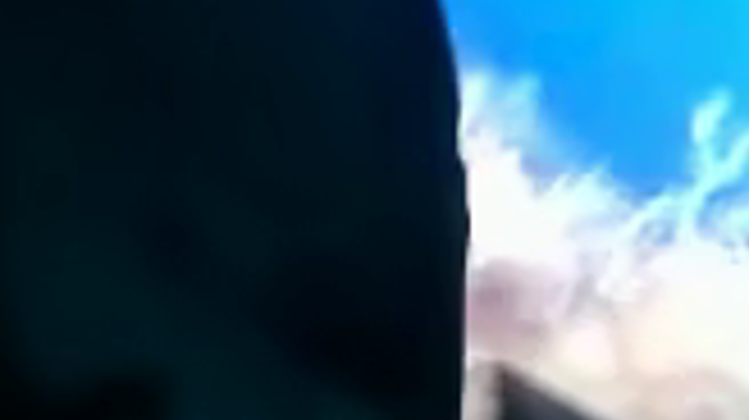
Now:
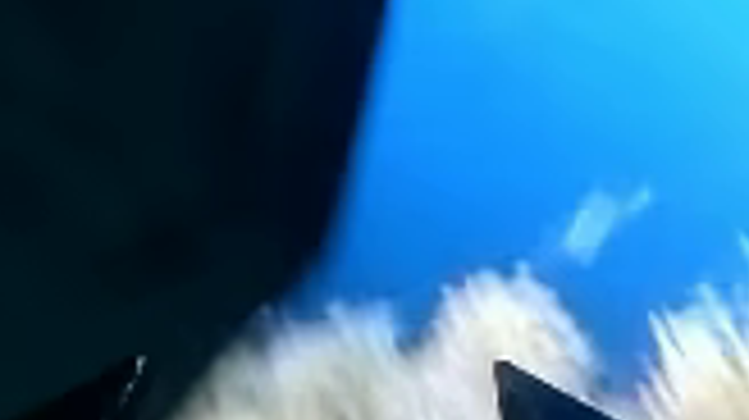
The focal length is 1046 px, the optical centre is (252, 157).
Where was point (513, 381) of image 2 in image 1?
on the gripper
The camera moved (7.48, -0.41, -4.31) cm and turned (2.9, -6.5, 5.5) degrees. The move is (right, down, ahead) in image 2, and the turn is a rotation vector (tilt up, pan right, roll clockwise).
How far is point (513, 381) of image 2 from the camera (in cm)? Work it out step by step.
Match in image 1: it moves with the camera, so can't triangulate
Estimated depth: about 15.4 cm
